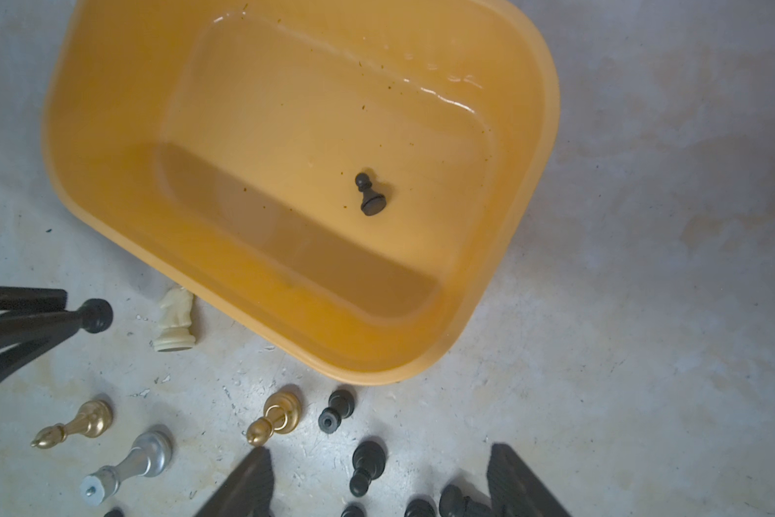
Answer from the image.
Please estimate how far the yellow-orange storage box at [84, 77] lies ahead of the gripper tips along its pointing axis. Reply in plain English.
14.0 cm or so.
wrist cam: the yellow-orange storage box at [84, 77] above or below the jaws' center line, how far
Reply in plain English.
Looks like 9.0 cm up.
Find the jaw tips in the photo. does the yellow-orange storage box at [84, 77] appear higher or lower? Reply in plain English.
The yellow-orange storage box at [84, 77] is higher in the photo.
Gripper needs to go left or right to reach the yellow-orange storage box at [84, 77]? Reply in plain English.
Going by the photo, left.
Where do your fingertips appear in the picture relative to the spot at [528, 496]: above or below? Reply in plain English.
In the picture, the fingertips are above the spot at [528, 496].
